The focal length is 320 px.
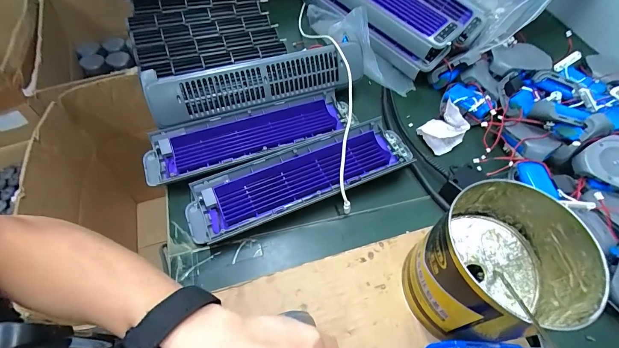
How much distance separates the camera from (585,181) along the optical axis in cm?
41.8

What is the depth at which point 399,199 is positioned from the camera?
1.374 feet

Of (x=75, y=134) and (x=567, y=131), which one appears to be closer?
(x=567, y=131)

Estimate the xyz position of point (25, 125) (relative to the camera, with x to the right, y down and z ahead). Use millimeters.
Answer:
(-735, -125, 835)

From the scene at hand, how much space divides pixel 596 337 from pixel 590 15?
57.4 centimetres

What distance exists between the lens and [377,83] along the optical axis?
0.51 meters

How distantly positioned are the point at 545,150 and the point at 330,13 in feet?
1.32

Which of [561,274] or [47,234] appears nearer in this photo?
[47,234]

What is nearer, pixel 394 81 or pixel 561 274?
pixel 561 274

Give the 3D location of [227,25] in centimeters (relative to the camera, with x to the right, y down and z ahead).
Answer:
(-13.3, -24.0, 52.3)

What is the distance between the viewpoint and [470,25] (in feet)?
1.64

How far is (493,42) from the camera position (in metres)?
0.53

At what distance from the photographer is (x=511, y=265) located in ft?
1.05

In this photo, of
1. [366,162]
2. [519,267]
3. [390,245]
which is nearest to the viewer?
[519,267]

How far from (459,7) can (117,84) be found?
0.73 metres

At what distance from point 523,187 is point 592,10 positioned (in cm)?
54.7

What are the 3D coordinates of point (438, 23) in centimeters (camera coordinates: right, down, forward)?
(20.1, -23.5, 50.2)

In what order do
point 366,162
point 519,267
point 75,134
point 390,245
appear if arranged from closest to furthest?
point 519,267, point 390,245, point 366,162, point 75,134

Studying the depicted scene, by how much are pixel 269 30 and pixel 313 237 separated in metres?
0.36

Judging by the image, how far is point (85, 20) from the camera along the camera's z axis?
102.5 centimetres

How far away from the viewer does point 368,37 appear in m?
0.46

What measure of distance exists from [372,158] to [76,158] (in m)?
0.80

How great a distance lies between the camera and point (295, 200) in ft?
1.28
